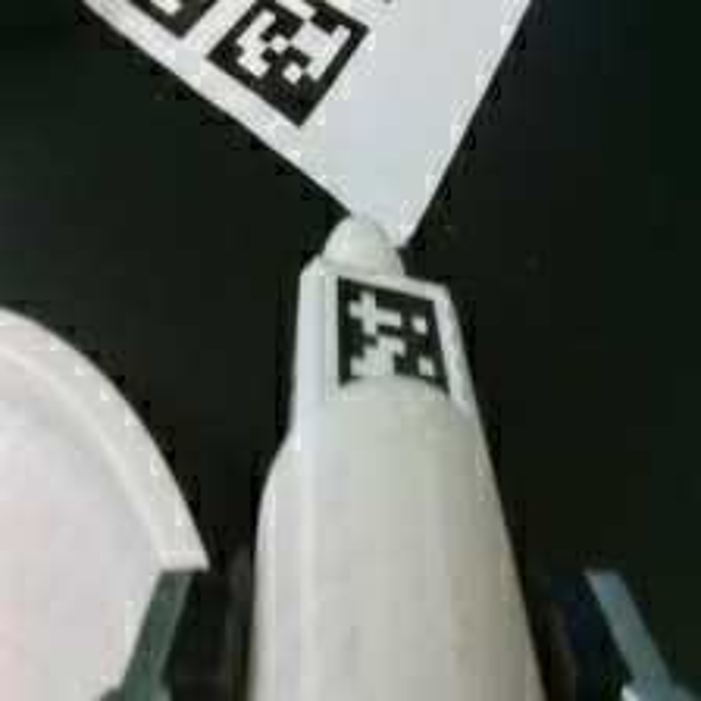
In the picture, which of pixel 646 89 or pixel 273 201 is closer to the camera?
pixel 273 201

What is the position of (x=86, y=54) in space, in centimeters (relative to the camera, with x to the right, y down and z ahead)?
(-10.7, -6.5, 19.7)

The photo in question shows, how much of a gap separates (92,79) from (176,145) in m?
0.044

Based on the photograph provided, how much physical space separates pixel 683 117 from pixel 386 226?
0.118 metres

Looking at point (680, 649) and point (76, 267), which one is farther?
point (76, 267)

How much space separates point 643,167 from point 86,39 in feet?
0.702

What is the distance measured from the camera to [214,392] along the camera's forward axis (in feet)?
0.442

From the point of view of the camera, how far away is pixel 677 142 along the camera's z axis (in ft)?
0.587

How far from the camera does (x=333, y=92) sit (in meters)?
0.188

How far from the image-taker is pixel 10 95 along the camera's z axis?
0.613ft

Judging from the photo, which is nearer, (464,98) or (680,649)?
(680,649)

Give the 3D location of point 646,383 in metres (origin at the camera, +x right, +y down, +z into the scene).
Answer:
(0.080, 0.006, 0.137)

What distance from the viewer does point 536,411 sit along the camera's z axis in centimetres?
13.3

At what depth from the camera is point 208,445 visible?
0.128m

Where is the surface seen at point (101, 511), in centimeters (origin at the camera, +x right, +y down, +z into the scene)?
(-6.1, 2.2, 11.9)

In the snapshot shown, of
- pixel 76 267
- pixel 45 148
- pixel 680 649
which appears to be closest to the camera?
pixel 680 649

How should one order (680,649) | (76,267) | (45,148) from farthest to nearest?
1. (45,148)
2. (76,267)
3. (680,649)

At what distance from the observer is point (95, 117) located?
0.181 metres

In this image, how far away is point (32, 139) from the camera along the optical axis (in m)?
0.177

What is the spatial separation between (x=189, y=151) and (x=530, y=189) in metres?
0.118

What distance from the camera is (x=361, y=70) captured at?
194 mm

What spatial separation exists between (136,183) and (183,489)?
0.245 feet

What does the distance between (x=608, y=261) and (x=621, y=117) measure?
0.047 metres
